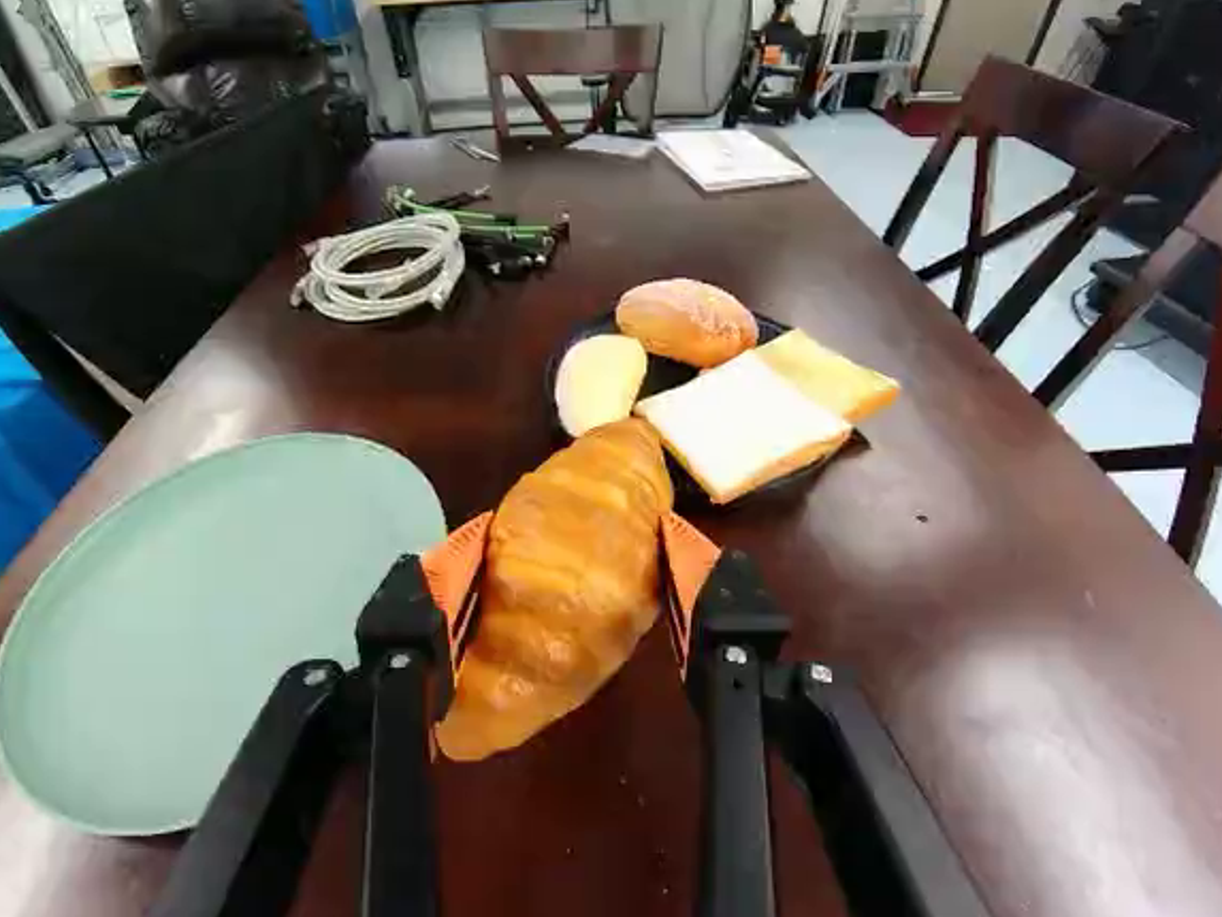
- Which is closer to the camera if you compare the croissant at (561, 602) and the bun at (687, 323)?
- the croissant
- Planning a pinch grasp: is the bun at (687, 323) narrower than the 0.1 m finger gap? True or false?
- true
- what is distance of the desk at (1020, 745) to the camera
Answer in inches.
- around 9.9 in
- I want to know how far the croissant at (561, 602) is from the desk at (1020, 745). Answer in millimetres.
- around 273 mm
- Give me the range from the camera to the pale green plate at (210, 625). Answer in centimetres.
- around 30.2 cm
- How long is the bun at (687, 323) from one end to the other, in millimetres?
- around 127 mm
